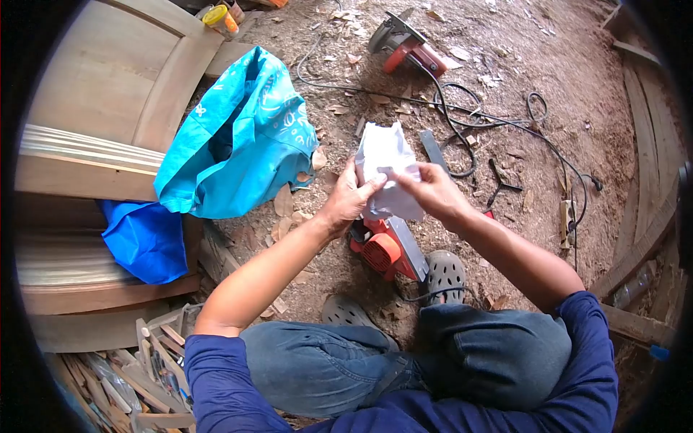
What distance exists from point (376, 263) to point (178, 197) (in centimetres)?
47.2

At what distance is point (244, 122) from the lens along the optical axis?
33.1 centimetres

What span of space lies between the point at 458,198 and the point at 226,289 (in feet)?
1.15

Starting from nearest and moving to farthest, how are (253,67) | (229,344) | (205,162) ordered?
(229,344) < (253,67) < (205,162)

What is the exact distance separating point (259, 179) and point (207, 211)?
16.9 centimetres

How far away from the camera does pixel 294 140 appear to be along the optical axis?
515 mm

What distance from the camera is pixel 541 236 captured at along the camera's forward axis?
527 millimetres

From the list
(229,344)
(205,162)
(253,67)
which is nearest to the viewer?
(229,344)

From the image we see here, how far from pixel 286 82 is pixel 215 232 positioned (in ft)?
1.69

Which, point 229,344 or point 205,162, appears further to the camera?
point 205,162

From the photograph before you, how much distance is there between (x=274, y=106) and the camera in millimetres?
438

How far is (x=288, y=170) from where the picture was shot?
0.56m

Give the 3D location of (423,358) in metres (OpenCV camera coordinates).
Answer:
(0.163, 0.332, 0.428)

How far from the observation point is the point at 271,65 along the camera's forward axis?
40.8cm

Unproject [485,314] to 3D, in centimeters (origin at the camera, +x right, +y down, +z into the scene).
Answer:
(20.5, 15.4, 28.0)

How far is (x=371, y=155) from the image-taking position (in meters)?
0.36

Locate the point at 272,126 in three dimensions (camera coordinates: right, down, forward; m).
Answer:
(-0.201, -0.221, 0.489)

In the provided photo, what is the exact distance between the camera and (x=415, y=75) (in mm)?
616

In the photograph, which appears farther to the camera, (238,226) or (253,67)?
(238,226)

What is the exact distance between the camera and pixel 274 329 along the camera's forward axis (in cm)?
27.5

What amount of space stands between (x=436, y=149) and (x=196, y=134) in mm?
602

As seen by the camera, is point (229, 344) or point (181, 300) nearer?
point (229, 344)

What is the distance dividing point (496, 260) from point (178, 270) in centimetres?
78.1
